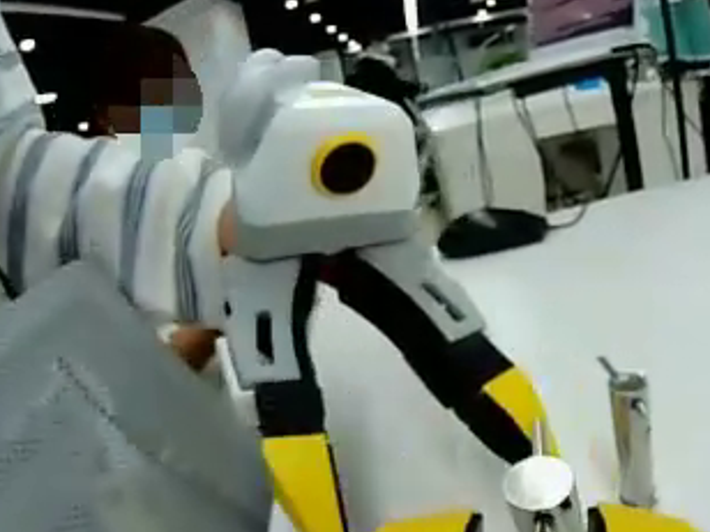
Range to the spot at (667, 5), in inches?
54.1

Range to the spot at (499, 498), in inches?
7.3

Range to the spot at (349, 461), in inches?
9.7

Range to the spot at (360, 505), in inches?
8.4

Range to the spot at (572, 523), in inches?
4.2

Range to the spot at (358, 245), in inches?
8.2

